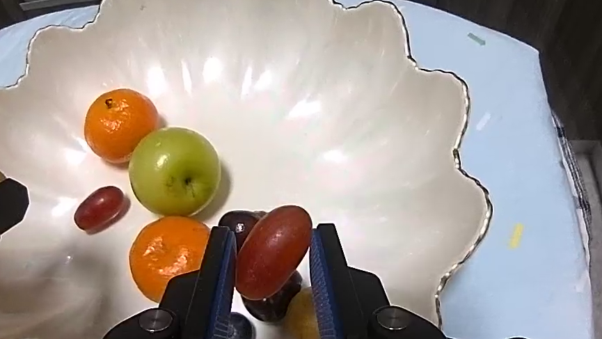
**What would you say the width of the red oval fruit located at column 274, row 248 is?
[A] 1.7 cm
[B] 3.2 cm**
A

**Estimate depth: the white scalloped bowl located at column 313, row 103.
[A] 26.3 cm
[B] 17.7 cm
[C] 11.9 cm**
A

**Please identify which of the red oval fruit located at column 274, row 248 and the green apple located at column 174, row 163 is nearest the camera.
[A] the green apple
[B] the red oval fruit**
B

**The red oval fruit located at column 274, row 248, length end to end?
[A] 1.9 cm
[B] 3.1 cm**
B

